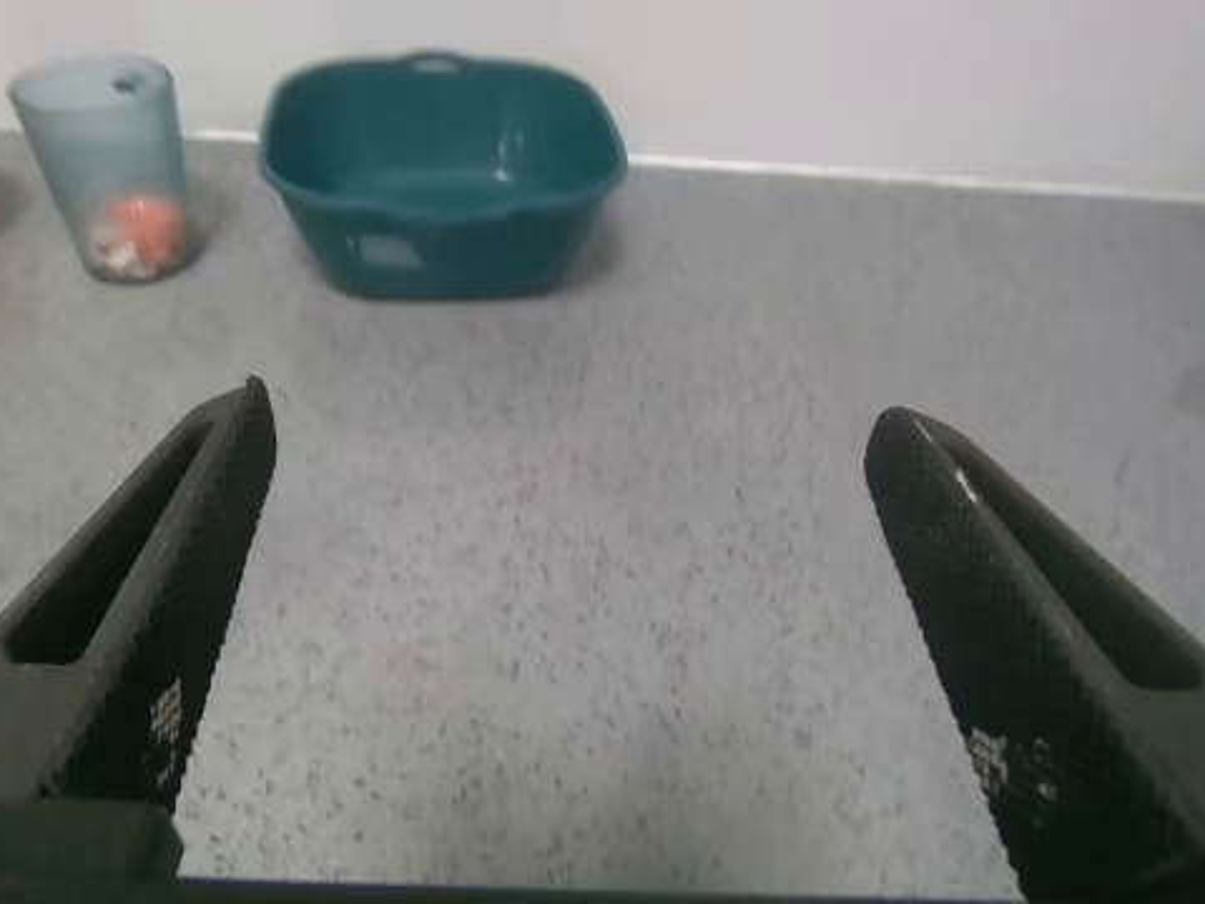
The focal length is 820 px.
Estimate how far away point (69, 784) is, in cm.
6.7
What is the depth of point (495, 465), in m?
0.40
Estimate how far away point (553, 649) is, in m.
0.33
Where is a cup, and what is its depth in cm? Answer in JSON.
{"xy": [119, 174], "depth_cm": 44.8}
